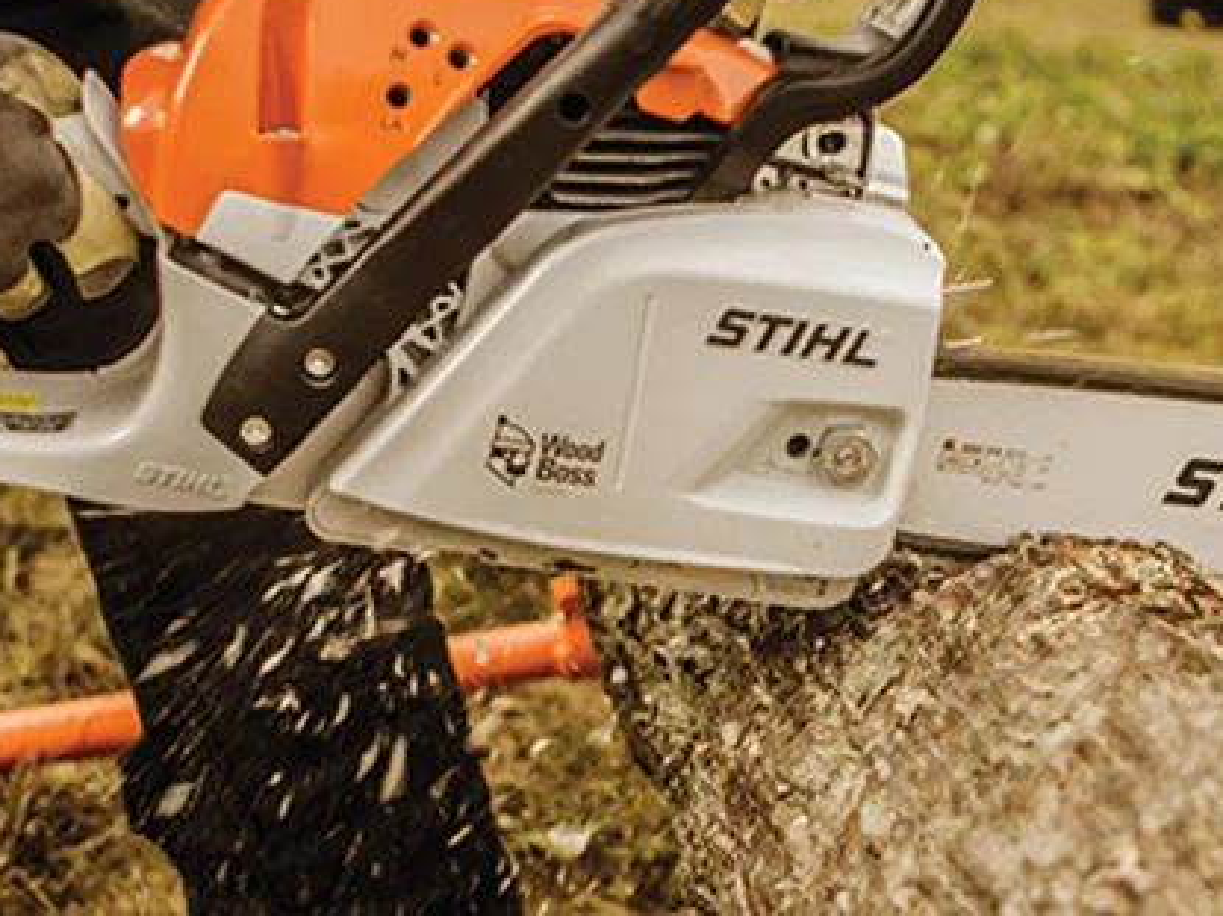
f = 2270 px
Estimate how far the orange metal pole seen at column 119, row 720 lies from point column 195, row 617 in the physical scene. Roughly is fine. Approximately 0.14 m.
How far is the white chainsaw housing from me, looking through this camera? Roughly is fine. Approximately 0.73 m.
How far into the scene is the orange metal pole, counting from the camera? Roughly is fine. Approximately 1.01 m.
